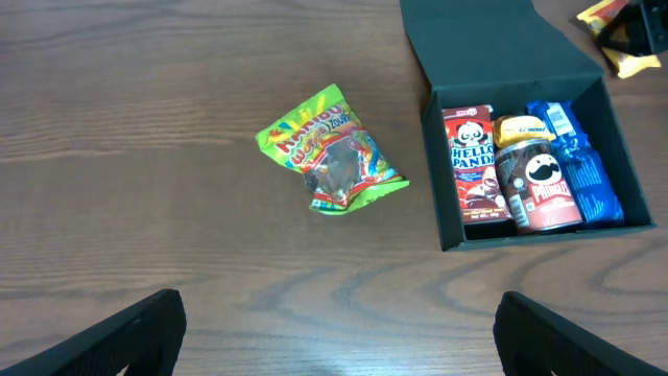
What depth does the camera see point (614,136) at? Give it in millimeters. 375 mm.
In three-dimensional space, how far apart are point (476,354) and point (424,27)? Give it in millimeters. 444 mm
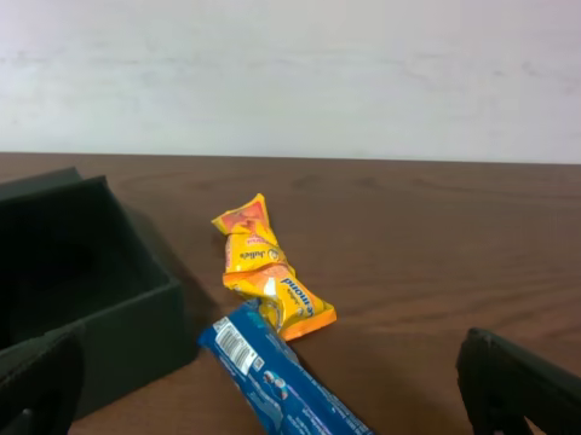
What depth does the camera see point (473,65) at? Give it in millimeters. 557 mm.
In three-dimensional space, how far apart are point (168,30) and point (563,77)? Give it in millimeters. 552 mm
